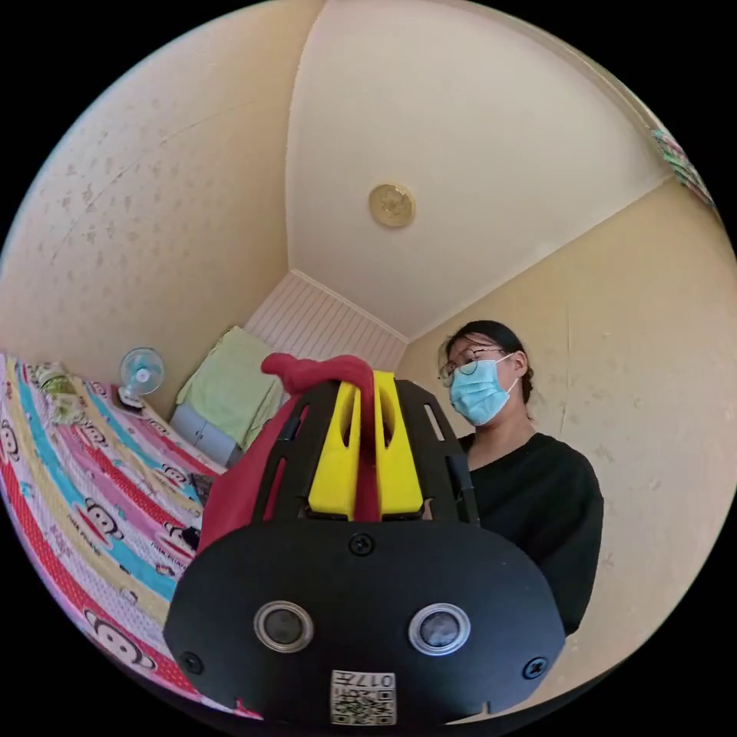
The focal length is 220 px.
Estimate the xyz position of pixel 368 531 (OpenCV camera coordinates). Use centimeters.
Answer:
(-0.1, 4.2, 5.0)

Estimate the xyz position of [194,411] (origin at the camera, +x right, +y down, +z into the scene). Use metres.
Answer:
(-1.975, 0.407, 1.876)

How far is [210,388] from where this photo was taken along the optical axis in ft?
6.41

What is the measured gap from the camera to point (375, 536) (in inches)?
1.91

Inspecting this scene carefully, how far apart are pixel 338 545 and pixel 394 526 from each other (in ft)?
0.05

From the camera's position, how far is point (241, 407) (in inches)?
80.99

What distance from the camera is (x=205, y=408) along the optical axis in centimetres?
190.1

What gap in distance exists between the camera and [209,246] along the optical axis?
1248 millimetres

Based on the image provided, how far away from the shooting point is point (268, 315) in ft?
8.53

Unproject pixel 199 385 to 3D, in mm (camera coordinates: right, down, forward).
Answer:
(-1899, 110, 1910)

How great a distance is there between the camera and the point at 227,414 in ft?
6.52

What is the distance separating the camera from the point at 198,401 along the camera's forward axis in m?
1.88

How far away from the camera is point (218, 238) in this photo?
4.219 ft
